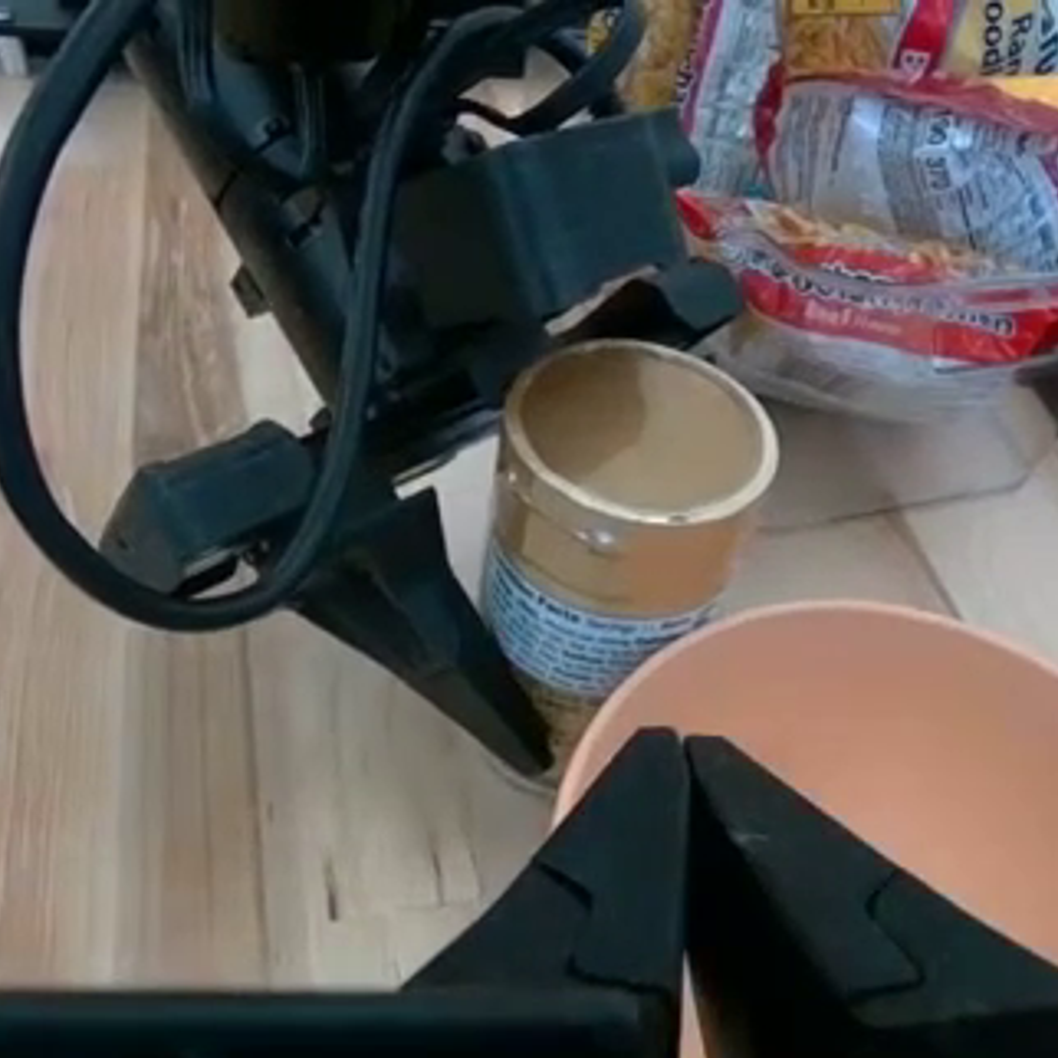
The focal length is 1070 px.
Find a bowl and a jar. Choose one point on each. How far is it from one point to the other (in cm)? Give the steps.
Bowl: at (977, 819), depth ≈ 26.3 cm
Jar: at (629, 524), depth ≈ 21.0 cm
Offset across the image ≈ 11.2 cm
Depth offset = 26.3 - 21.0 = 5.3 cm
Total distance = sqrt(offset across the image^2 + depth offset^2) = sqrt(11.2^2 + 5.3^2) = 12.4 cm
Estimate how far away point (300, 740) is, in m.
0.291
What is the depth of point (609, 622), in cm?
23.1
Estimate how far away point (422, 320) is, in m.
0.232
